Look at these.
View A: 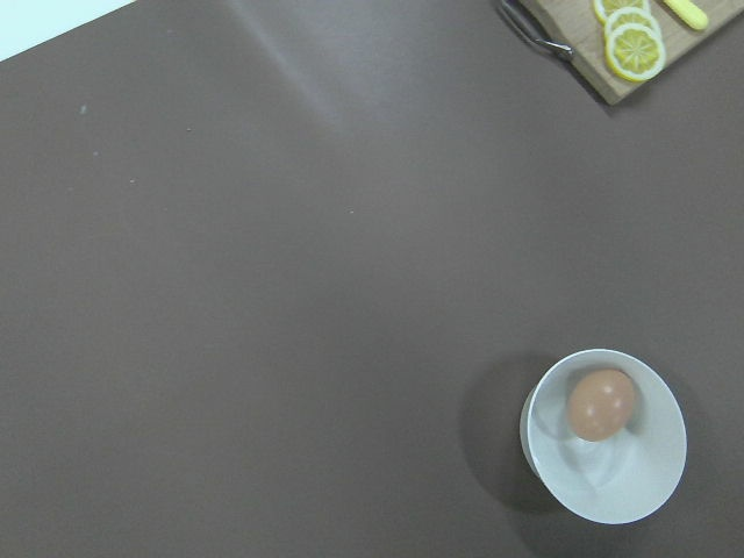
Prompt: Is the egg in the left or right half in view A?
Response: right

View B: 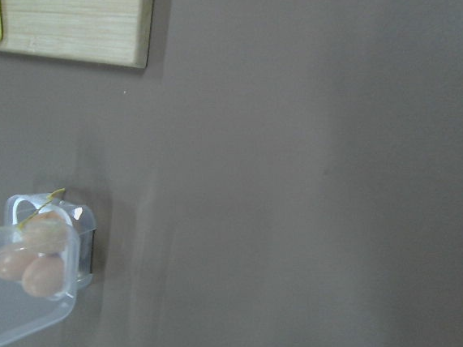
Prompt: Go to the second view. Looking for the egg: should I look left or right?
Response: left

